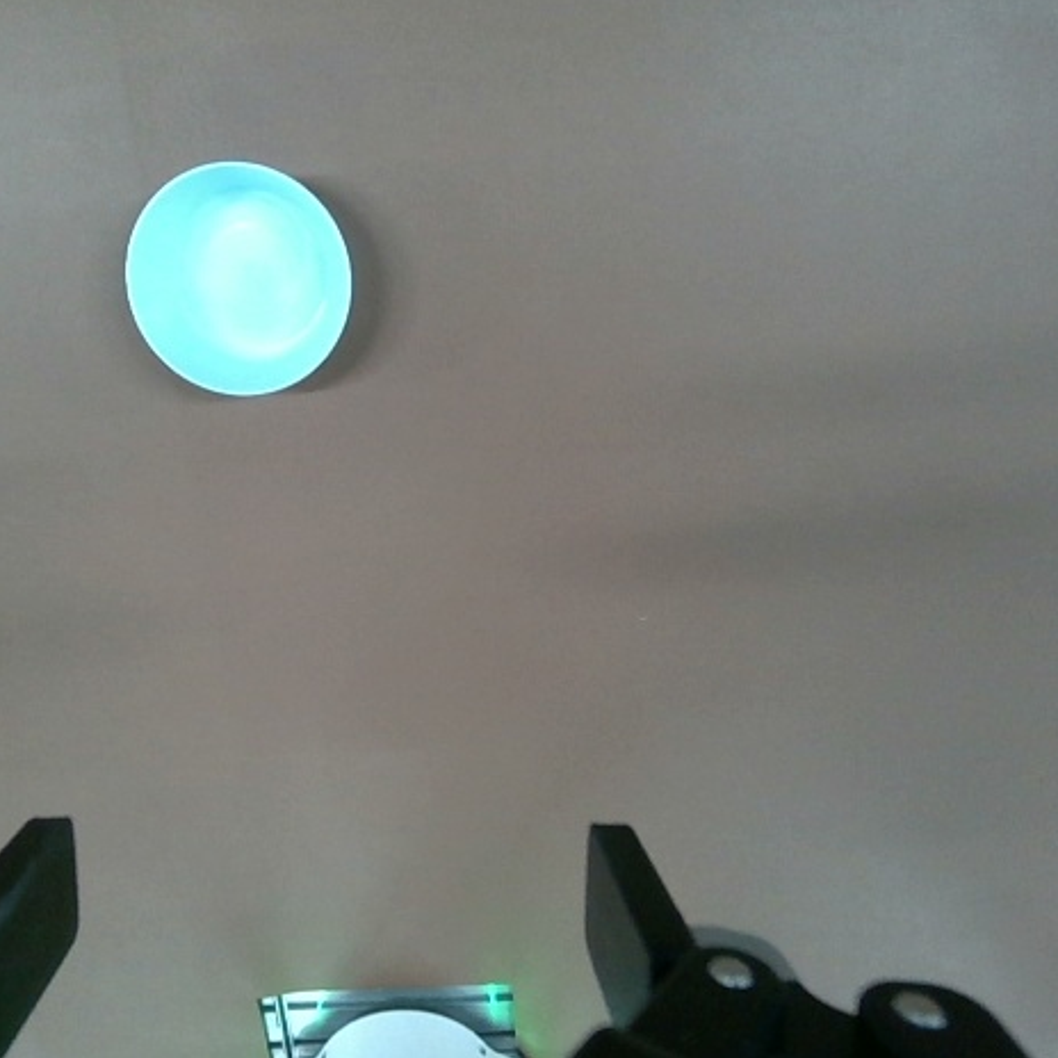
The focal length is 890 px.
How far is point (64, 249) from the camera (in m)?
0.503
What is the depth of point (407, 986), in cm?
68.4
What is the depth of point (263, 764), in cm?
61.5
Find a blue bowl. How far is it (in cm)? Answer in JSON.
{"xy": [238, 270], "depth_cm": 50.1}
